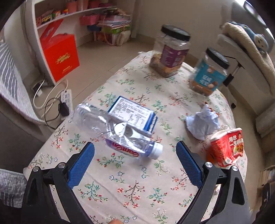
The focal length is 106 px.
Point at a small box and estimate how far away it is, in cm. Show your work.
Location: (134, 113)
Edges: (112, 104), (155, 124)
Size in the image = √((155 − 112)² + (124 − 104)²) = 47 px
True size ≈ 10.7 cm
Distance = focal length × true size ÷ size in the image = 106 × 10.7 ÷ 47 = 24.1 cm
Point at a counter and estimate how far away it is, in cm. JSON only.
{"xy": [120, 185], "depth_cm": 16.7}
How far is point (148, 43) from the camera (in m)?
1.074
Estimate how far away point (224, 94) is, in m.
0.624
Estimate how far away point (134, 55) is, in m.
0.886
